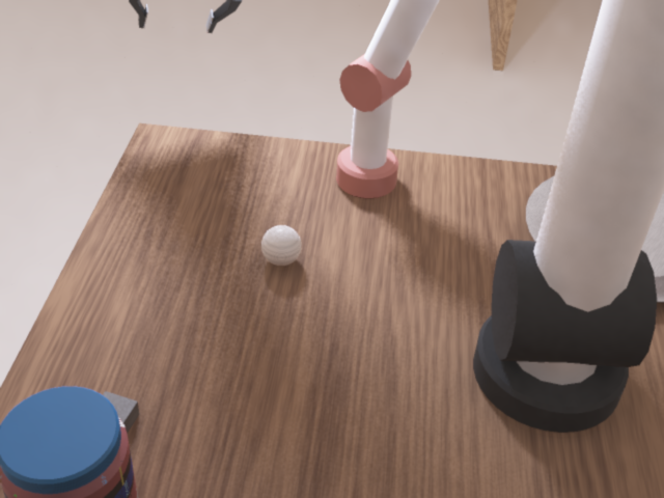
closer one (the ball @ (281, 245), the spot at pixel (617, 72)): The spot at pixel (617, 72).
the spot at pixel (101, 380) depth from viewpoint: 78.4 cm.
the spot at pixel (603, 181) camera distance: 61.8 cm.
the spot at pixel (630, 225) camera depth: 64.1 cm.
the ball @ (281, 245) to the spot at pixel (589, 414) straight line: 34.4 cm.
